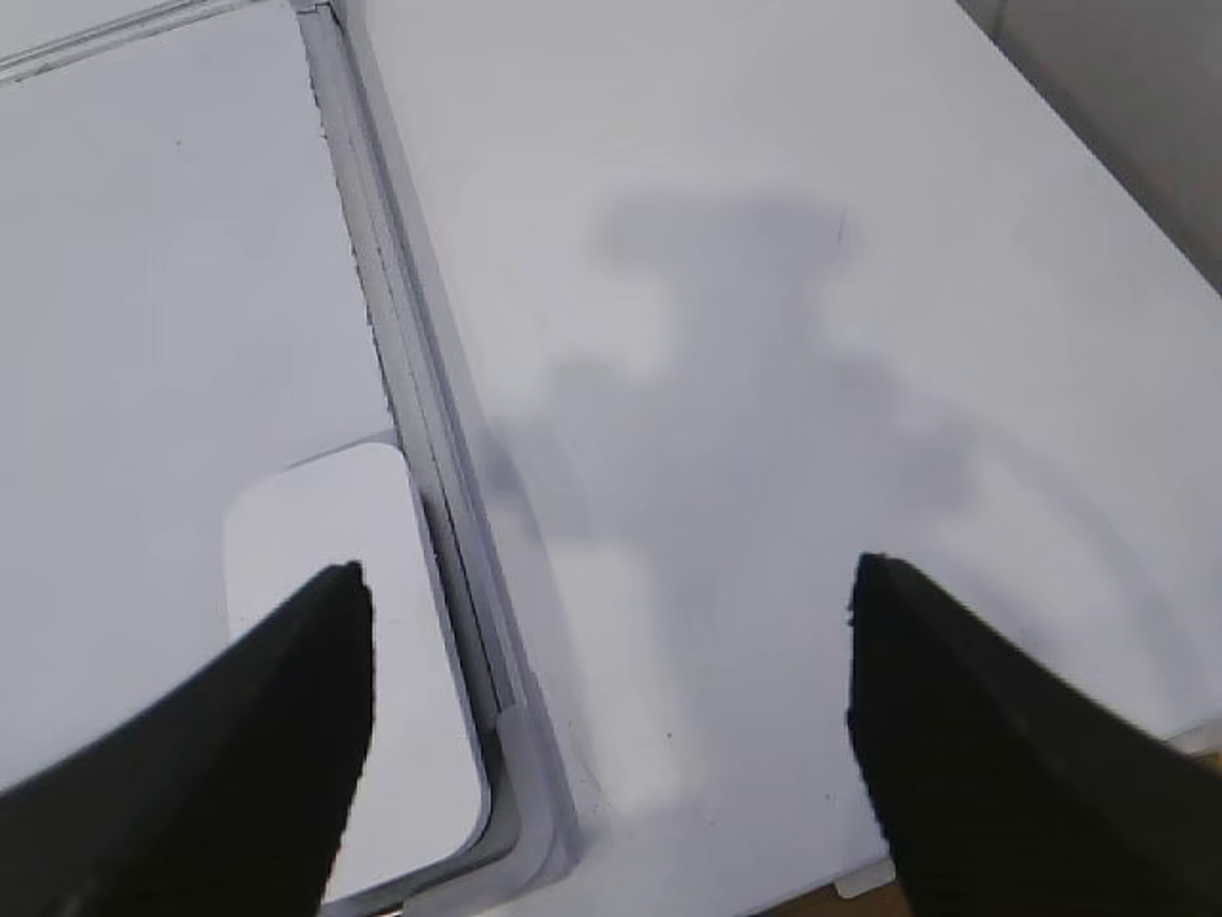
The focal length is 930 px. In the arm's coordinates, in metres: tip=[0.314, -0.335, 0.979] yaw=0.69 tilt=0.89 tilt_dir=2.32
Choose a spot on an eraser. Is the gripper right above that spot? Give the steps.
Eraser: at (382, 526)
Going straight down, the gripper lands at: (636, 778)
Gap right in the picture ≈ -0.084 m
Gap up in the picture ≈ 0.081 m
Picture right, in the arm's axes = (cos(yaw), sin(yaw)) = (cos(0.69), sin(0.69)) = (0.771, 0.637)
Picture up, in the arm's axes = (-sin(yaw), cos(yaw)) = (-0.637, 0.771)
Move = gap right · picture right + gap up · picture up = -0.084 · (0.771, 0.637) + 0.081 · (-0.637, 0.771) = (-0.116, 0.009) m
Target = tip + move = (0.314, -0.335) + (-0.116, 0.009) = (0.198, -0.326) m
Length of the move = √((-0.116)² + 0.009²) = 0.116 m
Lined up (within 0.02 m)? 0.116 ≥ 0.02, so no
